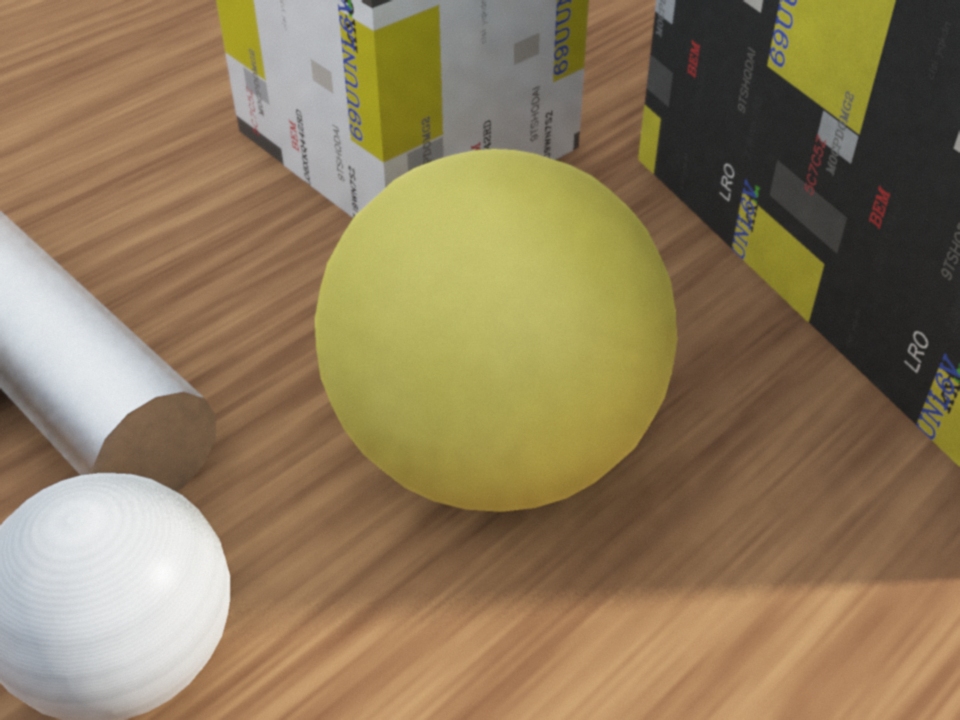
Query: Which is at a greater distance from the camera, point x=521, y=86 or the ball at x=496, y=330?
Result: Point x=521, y=86.
Query: Of the two, point x=947, y=661 and point x=805, y=235, which one is farther back?
Result: Point x=805, y=235.
Query: Could you check if point x=677, y=201 is closer to the camera than 6 in?
Result: Nope.
Query: Give the depth of point x=460, y=475 relative to the camera. (in inches)
Result: 7 in.
Query: what is distance of point x=680, y=409 to the camera
(in inches)
Result: 9 in.
